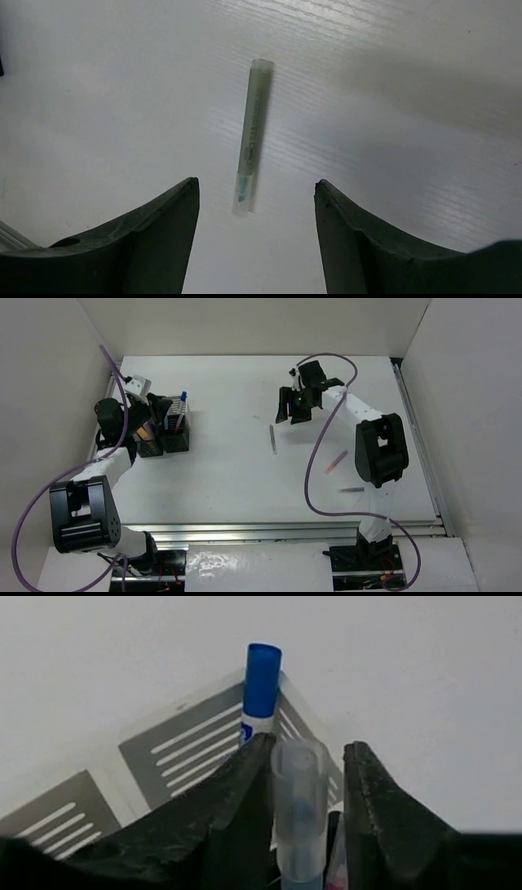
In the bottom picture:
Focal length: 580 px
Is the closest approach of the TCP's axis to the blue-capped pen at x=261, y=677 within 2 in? no
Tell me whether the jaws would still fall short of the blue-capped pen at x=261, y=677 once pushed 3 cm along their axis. yes
